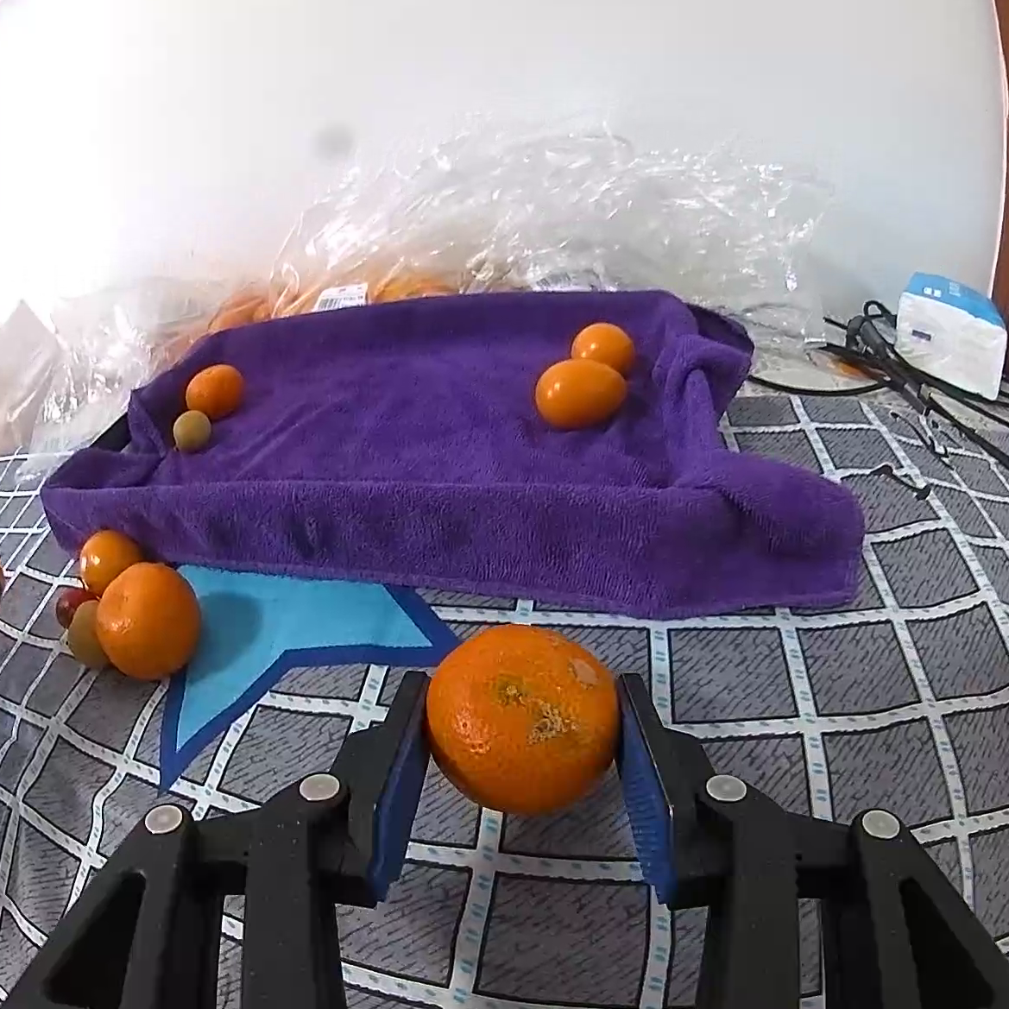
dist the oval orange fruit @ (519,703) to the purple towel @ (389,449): 18 cm.
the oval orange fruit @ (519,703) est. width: 4 cm.
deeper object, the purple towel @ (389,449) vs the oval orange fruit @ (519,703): The purple towel.
